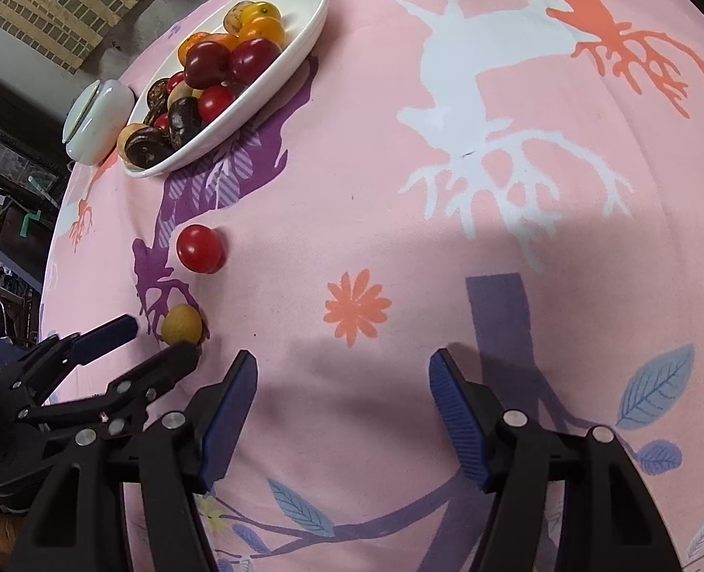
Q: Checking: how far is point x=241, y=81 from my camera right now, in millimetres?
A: 185
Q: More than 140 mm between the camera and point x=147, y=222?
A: yes
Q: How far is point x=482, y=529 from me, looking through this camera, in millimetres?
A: 102
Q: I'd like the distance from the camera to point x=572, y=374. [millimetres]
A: 103
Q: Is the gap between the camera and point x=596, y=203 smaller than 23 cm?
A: yes
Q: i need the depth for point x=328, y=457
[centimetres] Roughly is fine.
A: 14
